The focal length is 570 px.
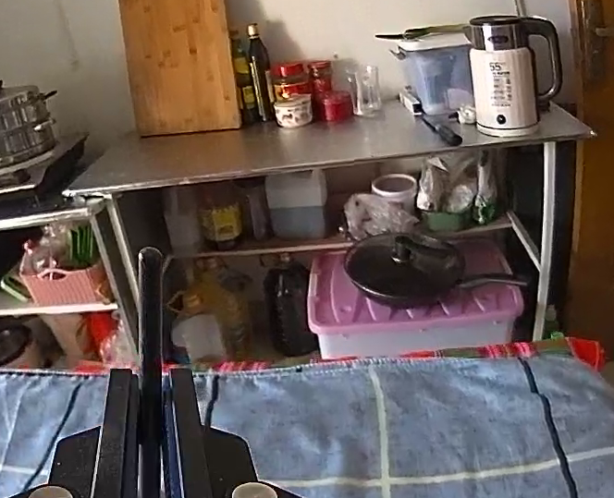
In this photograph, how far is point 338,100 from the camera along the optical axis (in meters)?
1.470

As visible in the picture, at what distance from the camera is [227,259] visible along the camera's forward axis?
5.601 ft

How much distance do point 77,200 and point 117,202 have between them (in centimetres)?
9.7

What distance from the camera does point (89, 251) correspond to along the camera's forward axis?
1331 millimetres

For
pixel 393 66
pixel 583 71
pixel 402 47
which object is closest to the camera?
pixel 583 71

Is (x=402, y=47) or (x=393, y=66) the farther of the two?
(x=393, y=66)

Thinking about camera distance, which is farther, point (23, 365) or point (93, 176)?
point (23, 365)

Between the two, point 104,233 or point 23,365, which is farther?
point 23,365

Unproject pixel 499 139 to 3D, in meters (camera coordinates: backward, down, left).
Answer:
(-1.126, -0.217, -0.410)

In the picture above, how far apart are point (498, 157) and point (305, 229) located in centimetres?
59.2

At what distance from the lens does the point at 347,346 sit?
4.543ft

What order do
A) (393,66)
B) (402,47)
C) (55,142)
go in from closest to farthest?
(402,47) → (55,142) → (393,66)

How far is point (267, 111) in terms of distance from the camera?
1538 mm

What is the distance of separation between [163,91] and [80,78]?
0.287 m

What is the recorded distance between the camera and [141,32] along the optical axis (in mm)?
1466

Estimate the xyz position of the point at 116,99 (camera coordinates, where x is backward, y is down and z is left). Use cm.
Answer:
(-159.1, -45.2, 55.5)

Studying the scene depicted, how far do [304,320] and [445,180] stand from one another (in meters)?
0.585

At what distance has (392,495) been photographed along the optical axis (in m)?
0.444

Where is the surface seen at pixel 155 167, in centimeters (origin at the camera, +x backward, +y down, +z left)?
(-130.4, -19.4, 35.4)

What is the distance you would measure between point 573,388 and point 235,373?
363 mm

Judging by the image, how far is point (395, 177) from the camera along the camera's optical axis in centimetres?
161.2

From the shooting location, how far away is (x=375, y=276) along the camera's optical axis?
1366mm

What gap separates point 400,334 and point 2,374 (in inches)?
36.73
